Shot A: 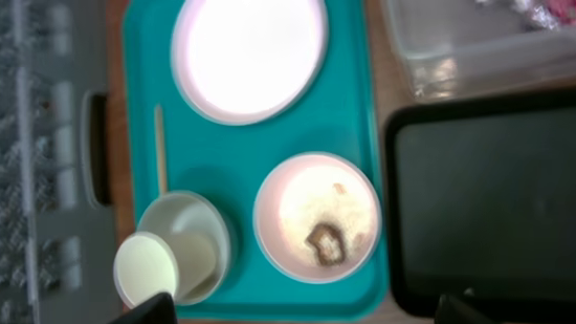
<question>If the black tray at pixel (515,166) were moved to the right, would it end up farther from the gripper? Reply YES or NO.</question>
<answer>YES</answer>
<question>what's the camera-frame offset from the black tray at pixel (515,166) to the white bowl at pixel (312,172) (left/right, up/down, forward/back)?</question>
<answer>Left by 18.2 cm, down by 0.3 cm and forward by 3.5 cm</answer>
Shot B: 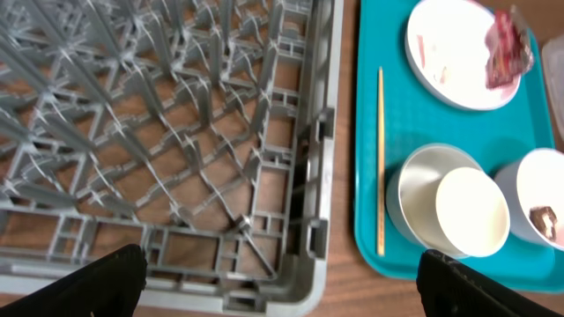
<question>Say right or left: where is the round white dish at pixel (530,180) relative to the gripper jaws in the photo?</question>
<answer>Right</answer>
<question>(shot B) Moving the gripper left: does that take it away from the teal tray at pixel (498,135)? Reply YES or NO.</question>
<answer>YES</answer>
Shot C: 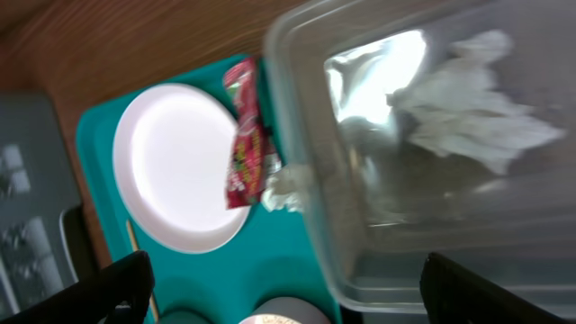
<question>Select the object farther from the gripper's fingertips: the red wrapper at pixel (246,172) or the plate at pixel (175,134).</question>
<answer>The plate</answer>
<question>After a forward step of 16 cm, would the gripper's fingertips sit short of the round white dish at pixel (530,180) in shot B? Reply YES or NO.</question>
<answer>YES</answer>
